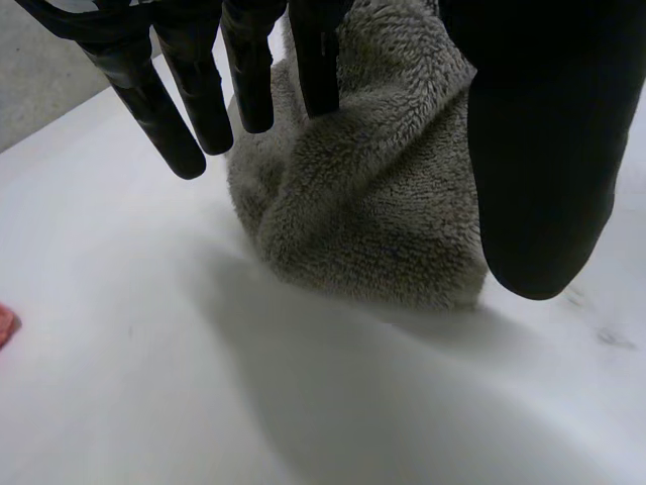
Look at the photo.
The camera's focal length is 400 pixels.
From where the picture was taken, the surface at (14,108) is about 53 cm away.
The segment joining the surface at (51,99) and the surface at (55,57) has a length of 6 cm.
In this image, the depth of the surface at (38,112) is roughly 54 cm.
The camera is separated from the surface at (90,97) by 57 cm.
